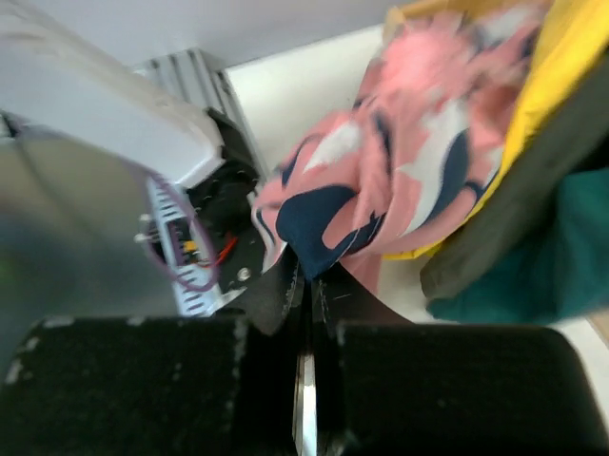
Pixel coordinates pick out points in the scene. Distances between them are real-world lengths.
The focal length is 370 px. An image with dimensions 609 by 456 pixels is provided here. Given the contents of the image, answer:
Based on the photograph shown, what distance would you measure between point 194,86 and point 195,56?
0.203ft

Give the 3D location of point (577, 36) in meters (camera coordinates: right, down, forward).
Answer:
(0.135, -0.083, 0.186)

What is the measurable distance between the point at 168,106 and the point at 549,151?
0.890ft

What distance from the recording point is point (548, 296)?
0.846ft

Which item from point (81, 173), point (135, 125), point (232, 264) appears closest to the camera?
point (135, 125)

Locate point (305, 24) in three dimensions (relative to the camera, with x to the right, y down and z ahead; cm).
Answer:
(-0.2, -31.0, 64.2)

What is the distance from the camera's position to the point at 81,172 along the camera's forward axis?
21.16 inches

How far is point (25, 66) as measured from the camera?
21.0cm

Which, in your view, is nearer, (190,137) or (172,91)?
(190,137)

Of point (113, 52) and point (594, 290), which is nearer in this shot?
point (594, 290)

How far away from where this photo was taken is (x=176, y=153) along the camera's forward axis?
0.304 m

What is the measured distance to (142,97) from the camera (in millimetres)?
272

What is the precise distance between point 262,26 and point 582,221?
554 mm

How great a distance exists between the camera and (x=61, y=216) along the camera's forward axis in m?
0.506

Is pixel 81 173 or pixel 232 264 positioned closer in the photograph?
pixel 232 264

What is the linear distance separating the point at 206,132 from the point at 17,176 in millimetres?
395

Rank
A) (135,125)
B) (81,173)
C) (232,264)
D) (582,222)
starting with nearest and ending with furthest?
1. (582,222)
2. (135,125)
3. (232,264)
4. (81,173)

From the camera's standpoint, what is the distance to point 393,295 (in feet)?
1.391

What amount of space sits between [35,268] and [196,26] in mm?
415

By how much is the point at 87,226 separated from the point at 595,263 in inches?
21.68

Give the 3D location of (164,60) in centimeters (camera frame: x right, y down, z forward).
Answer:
(-22.8, -23.0, 59.4)

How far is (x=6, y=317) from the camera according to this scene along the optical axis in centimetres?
44.1

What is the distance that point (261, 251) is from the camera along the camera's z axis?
0.445 meters
